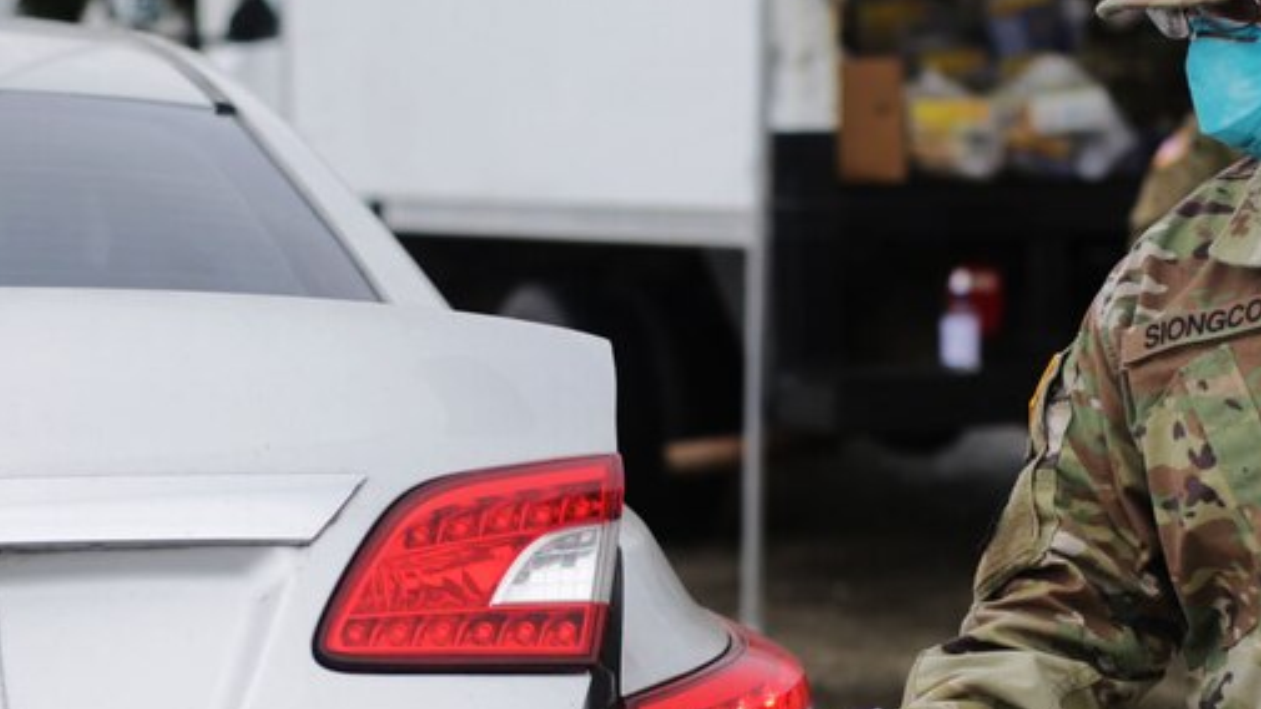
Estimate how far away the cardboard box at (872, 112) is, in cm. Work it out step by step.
Opposite edges: (873, 56), (872, 184)
True span ≈ 34.1 cm
Span in pixels = √((873 - 872)² + (184 - 56)²) = 128 px
Focal length ≈ 3130 px
Distance = focal length × true span / span in pixels = 3130 × 34.1 / 128 = 833.9 cm
